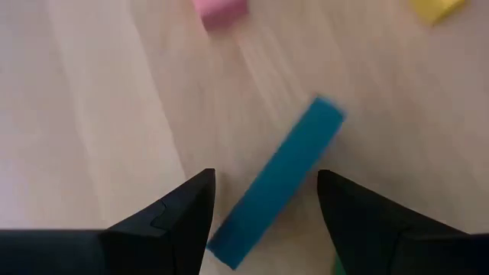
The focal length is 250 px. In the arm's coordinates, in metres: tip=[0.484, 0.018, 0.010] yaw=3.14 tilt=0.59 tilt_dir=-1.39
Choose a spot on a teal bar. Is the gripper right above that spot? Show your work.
Teal bar: at (279, 179)
Spot straight below the gripper: (269, 183)
Error right in the image ≈ 0.004 m
Error up in the image ≈ 0.000 m
Image right, in the arm's axes = (cos(yaw), sin(yaw)) = (cos(3.14), sin(3.14)) = (-1.000, 0.002)
Image up, in the arm's axes = (-sin(yaw), cos(yaw)) = (-0.002, -1.000)
Move = error right × image right + error up × image up = 0.004 × (-1.000, 0.002) + 0.000 × (-0.002, -1.000) = (-0.004, 0.000) m
Goal = tip + move = (0.484, 0.018) + (-0.004, 0.000) = (0.480, 0.018) m
Length of the move = √((-0.004)² + 0.000²) = 0.004 m
Lined up (within 0.02 m)? 0.004 < 0.02, so yes
